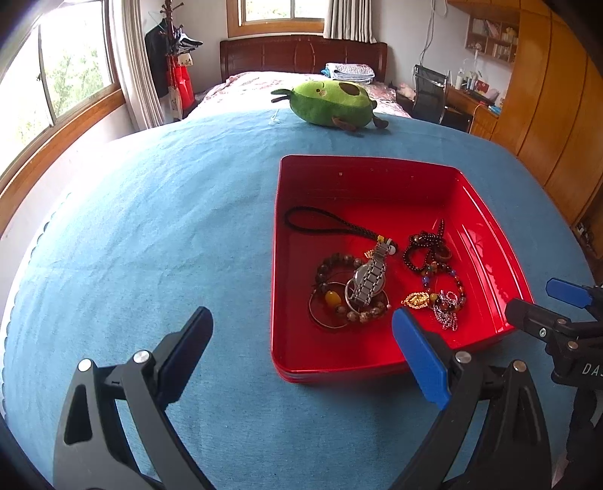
<question>Work out how far the blue cloth at column 150, row 234 is from pixel column 167, row 215. In centimeters, please. Round it. Reply in plain English.</question>
<answer>Measured in 3D, the distance from the blue cloth at column 150, row 234 to pixel column 167, row 215 is 4 cm.</answer>
<question>Give the pixel coordinates of a green avocado plush toy.</question>
<answer>column 331, row 102</answer>
<question>Where in the image can you see the silver metal watch?</question>
<answer>column 371, row 277</answer>
